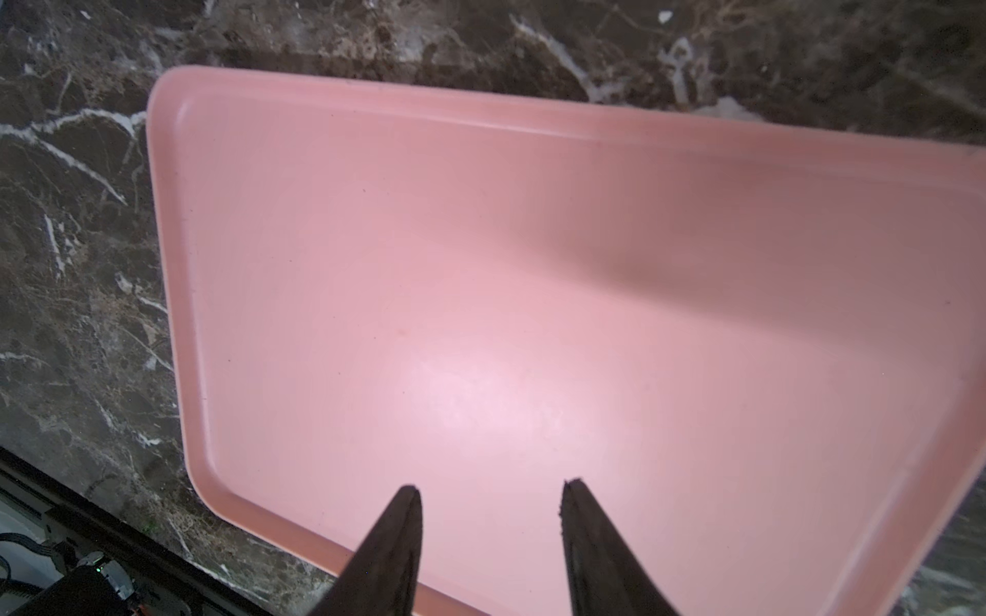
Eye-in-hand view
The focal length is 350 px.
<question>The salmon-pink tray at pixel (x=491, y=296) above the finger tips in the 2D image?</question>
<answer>Yes.</answer>
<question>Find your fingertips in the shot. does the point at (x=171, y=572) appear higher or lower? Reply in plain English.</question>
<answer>In the shot, the point at (x=171, y=572) appears lower than the fingertips.</answer>
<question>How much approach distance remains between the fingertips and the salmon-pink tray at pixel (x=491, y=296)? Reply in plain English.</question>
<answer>8.6 cm ahead.</answer>
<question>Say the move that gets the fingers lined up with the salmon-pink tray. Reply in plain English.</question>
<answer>Approximately 0.1 cm to the right and 1.8 cm up.</answer>
